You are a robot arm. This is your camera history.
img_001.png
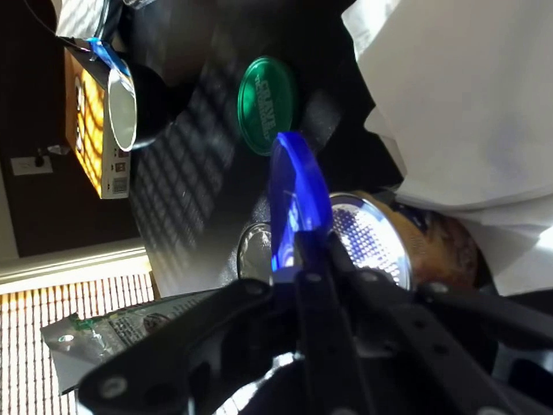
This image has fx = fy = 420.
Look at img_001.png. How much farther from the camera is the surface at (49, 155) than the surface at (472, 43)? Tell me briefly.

by 112.8 centimeters

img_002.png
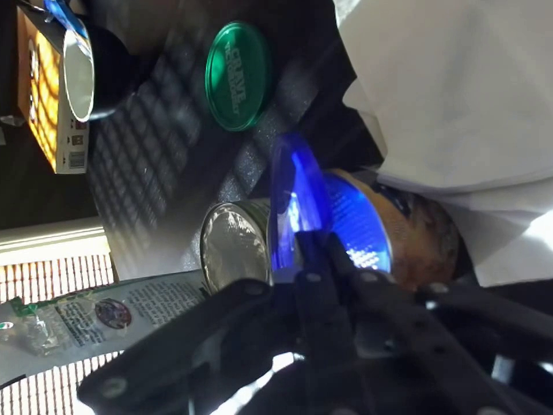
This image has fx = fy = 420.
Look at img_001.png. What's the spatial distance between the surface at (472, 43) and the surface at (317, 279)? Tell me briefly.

That's roughly 17.0 centimeters.

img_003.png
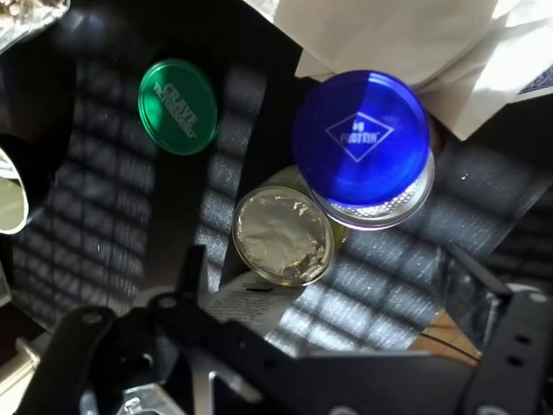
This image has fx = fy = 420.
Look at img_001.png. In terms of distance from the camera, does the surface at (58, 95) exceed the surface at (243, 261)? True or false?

true

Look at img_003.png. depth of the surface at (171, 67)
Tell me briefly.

Its depth is about 37.8 centimeters.

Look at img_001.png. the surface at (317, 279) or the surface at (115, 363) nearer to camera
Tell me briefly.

I'd say the surface at (115, 363).

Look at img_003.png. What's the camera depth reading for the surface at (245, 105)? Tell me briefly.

Somewhere near 37.2 centimeters.

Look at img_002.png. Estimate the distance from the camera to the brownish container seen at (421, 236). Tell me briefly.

20.7 centimeters, roughly.

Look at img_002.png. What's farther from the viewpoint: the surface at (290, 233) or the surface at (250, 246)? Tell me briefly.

The surface at (250, 246) is further away.

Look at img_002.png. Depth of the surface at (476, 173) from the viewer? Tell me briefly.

19.3 centimeters or so.

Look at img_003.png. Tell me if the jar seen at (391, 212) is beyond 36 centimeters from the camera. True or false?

false

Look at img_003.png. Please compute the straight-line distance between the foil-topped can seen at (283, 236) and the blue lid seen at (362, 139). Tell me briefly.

approx 13.6 centimeters

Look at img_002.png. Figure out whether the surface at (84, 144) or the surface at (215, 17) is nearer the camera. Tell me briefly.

The surface at (215, 17) is closest.

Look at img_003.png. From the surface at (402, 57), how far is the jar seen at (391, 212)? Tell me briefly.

About 10.5 centimeters.

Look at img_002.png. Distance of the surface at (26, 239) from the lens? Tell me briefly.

Its depth is about 112.6 centimeters.

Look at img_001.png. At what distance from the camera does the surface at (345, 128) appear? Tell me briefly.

32.2 centimeters.

